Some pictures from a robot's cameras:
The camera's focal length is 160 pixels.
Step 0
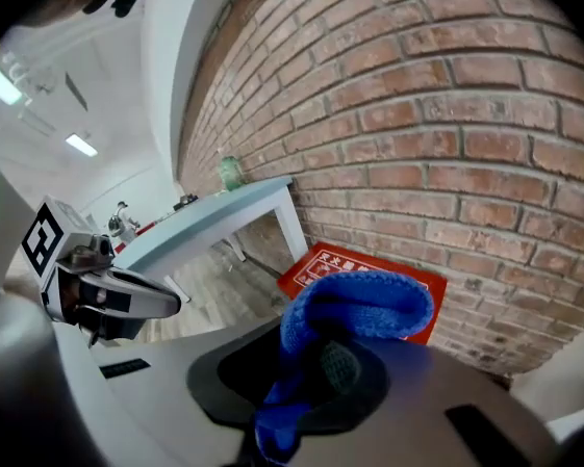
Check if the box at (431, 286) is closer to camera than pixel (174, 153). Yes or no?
yes
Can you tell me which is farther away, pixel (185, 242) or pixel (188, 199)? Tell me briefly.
Pixel (188, 199), I'd say.
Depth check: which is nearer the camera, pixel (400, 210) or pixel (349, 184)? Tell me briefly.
Pixel (400, 210).
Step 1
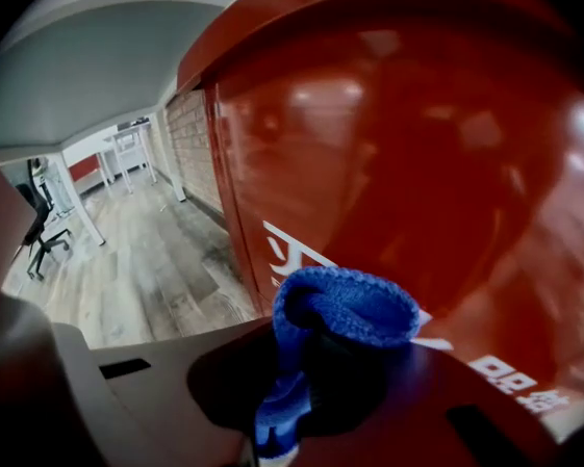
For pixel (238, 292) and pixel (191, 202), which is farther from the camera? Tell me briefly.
Pixel (191, 202) lies farther out.
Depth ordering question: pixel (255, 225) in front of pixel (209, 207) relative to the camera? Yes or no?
yes
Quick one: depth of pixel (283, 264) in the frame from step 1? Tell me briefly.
Looks like 10.0 centimetres.
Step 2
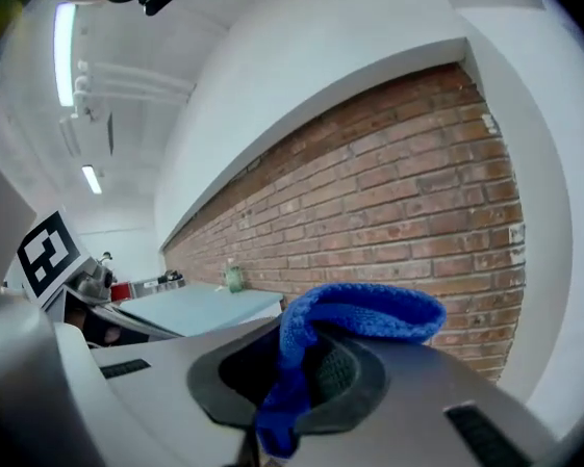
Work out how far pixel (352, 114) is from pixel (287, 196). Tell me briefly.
About 41.9 centimetres, straight-line.
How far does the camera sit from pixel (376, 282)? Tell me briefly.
47.8 centimetres.
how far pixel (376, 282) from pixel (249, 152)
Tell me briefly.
Close to 75.6 centimetres.
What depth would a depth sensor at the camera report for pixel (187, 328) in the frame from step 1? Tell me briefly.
The camera is 40.2 centimetres from pixel (187, 328) in the frame from step 1.
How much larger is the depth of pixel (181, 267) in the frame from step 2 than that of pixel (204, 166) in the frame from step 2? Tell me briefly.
Around 118.0 centimetres deeper.
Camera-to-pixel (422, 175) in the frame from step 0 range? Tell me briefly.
I'd say 24.1 centimetres.
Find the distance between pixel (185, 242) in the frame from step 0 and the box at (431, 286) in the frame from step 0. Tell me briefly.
It's about 54.6 centimetres.
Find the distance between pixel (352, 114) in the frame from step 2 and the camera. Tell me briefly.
I'd estimate 48.0 centimetres.
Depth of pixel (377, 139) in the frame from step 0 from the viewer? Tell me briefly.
27.0 centimetres or so.
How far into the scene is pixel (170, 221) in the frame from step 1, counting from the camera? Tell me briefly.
89.8 centimetres from the camera.
